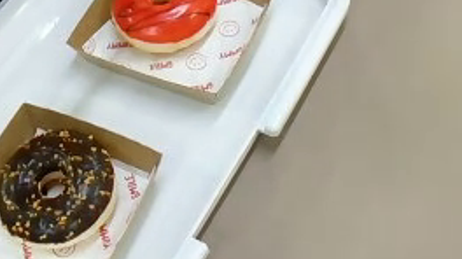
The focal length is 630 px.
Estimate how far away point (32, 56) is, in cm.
56.5
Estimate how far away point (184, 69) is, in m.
0.525
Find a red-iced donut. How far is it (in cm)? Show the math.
Location: (165, 6)
Opposite edges: (112, 5), (216, 5)
Span in the image = 216 - 112 = 104 px
True span ≈ 8.9 cm
Distance from the camera = focal length · true span / span in the image = 630 · 8.9 / 104 = 53.9 cm
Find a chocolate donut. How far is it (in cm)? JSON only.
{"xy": [56, 195], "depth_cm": 45.6}
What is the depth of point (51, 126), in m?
0.499
